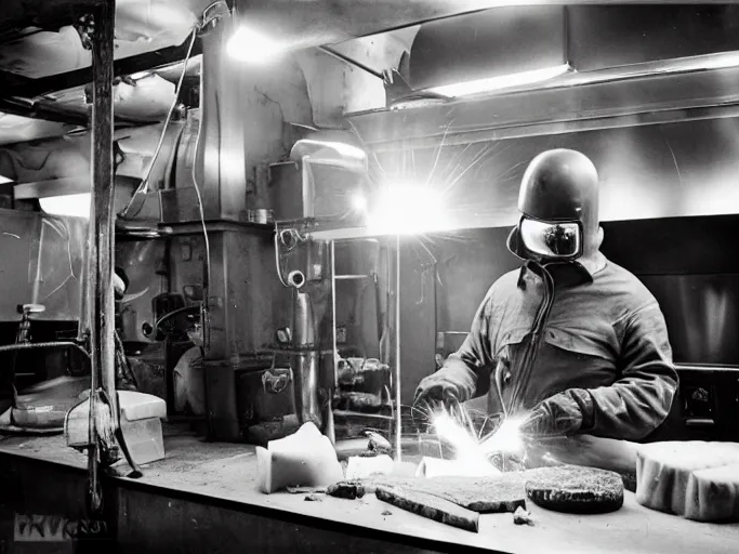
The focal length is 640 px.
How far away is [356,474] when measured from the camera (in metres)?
3.09

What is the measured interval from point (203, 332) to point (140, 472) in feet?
3.43

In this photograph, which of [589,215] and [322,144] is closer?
[589,215]

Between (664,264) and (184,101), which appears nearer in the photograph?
(664,264)

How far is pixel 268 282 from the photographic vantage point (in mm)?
4450

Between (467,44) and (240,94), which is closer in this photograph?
(467,44)

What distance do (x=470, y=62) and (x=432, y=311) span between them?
181 cm

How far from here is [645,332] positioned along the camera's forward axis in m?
3.15

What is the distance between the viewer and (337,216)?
4.01 m

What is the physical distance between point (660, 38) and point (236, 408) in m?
3.18

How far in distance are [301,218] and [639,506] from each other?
257 centimetres

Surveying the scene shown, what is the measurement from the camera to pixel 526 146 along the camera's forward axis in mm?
4409

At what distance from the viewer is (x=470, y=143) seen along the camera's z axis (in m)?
4.61

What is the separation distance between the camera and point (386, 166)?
16.5ft

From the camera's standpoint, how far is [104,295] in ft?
11.3

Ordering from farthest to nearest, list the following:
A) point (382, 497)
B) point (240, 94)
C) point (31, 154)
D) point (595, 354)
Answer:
point (31, 154) > point (240, 94) > point (595, 354) > point (382, 497)

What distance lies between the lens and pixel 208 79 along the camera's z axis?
13.7 ft

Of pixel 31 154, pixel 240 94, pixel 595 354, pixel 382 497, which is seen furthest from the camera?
pixel 31 154

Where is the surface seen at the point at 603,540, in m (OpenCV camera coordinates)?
(0.81, 0.91, 2.22)

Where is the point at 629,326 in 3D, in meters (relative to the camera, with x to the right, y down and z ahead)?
(1.30, 0.25, 3.22)

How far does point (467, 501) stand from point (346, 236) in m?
1.98

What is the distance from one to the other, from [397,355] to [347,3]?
94.3 inches

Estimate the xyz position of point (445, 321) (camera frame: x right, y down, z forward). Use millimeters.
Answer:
(531, 315, 4515)
